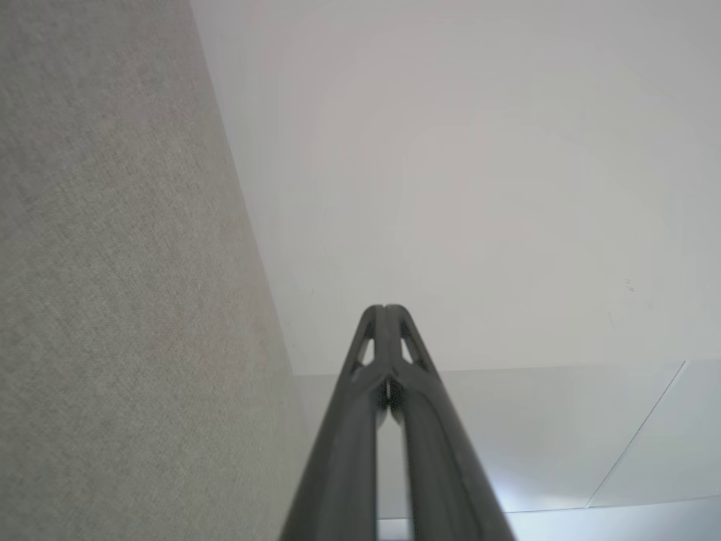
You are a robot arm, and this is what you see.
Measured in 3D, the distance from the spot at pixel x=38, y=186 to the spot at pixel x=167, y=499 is 8.0 inches.
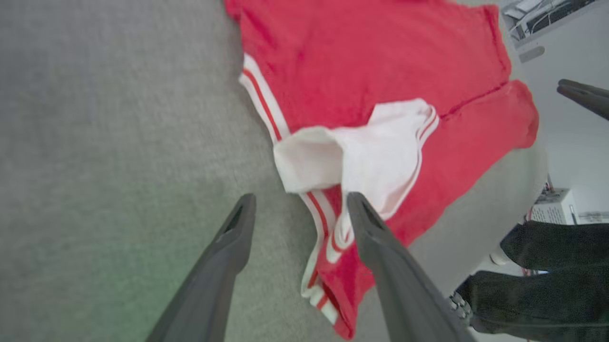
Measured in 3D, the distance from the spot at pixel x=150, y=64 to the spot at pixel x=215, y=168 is 2.8 inches.
